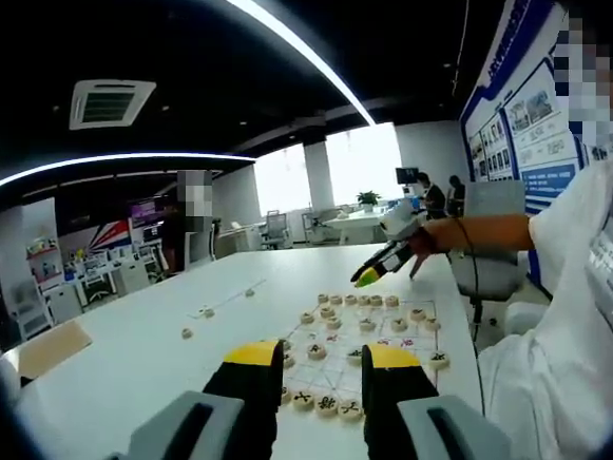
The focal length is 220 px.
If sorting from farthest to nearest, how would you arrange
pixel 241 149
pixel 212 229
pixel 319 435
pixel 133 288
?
pixel 241 149 > pixel 133 288 > pixel 212 229 > pixel 319 435

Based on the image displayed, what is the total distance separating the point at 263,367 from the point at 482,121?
3.788 m

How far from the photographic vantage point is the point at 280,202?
5744mm

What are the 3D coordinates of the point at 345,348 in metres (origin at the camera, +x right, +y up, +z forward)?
(0.057, -0.176, 0.296)

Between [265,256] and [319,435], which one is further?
[265,256]

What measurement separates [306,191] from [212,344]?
5155 millimetres

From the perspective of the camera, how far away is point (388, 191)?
448.4cm

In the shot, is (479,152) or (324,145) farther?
(324,145)

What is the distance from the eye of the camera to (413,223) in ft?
1.358

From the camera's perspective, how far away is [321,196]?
519.6 centimetres

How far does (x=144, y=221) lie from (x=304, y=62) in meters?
3.129

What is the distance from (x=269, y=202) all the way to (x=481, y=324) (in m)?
5.494

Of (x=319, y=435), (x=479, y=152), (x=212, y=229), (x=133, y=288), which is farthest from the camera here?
(x=479, y=152)

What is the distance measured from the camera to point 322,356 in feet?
0.931

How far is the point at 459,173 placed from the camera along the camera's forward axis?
12.141ft

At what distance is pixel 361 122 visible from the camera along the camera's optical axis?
4.465 metres

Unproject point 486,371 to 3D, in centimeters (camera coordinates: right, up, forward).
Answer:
(30.1, -23.2, 22.2)

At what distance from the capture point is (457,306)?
1.072 ft

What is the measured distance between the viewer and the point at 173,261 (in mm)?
1626

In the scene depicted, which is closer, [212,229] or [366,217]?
[212,229]

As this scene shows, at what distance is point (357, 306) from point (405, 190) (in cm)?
440.0

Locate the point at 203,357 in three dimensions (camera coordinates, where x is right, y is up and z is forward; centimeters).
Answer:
(-18.2, -21.6, 31.1)

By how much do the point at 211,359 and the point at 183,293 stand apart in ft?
1.561
